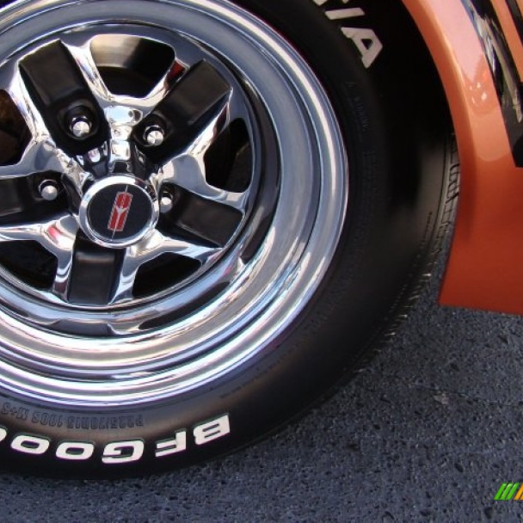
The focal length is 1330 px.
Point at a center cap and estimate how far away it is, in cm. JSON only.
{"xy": [117, 212], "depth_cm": 115.1}
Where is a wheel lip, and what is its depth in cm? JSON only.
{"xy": [209, 350], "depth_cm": 120.5}
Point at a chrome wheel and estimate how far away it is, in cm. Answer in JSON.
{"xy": [111, 193], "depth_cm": 114.4}
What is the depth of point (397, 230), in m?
1.122
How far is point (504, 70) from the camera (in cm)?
101.5
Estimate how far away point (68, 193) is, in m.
1.179
